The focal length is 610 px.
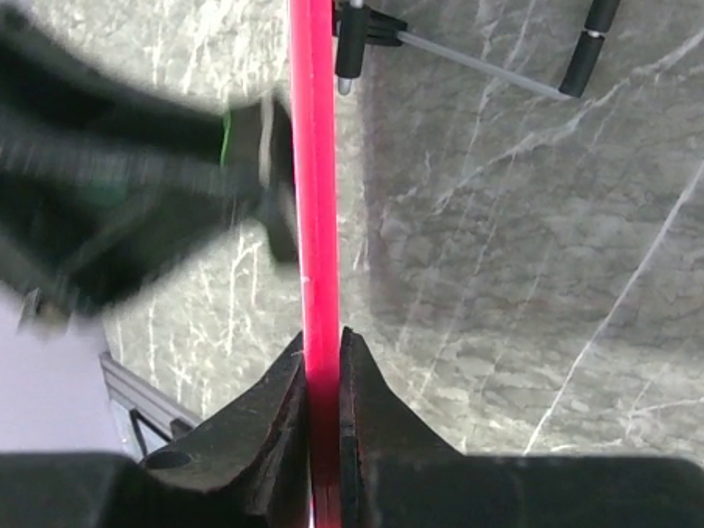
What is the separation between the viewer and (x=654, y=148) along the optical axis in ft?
0.867

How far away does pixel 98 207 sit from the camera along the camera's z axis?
0.207m

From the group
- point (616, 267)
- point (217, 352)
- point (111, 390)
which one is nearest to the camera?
point (616, 267)

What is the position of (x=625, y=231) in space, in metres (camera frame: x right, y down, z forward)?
(0.128, -0.015, 0.285)

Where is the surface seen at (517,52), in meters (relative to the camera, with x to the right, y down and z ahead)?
(0.080, -0.102, 0.293)

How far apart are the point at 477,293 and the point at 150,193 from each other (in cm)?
21.3

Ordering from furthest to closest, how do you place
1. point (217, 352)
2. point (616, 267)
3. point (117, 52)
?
point (217, 352) → point (117, 52) → point (616, 267)

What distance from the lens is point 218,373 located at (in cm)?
63.1

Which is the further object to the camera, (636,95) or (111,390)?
(111,390)

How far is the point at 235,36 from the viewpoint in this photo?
1.425 feet

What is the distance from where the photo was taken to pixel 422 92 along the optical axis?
13.35 inches

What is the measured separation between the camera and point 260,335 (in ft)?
1.790

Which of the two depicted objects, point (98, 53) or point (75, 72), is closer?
point (75, 72)

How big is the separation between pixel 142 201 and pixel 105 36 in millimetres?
435

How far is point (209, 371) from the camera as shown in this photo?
2.114 feet

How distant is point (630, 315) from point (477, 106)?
13.0cm

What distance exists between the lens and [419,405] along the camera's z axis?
427 millimetres

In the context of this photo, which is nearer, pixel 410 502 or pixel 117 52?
pixel 410 502

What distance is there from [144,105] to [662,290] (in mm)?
239

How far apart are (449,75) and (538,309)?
0.134m

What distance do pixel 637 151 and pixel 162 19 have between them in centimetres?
38.5

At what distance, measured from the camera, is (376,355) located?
442 mm

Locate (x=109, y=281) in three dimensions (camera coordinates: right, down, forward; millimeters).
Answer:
(-86, 6, 218)
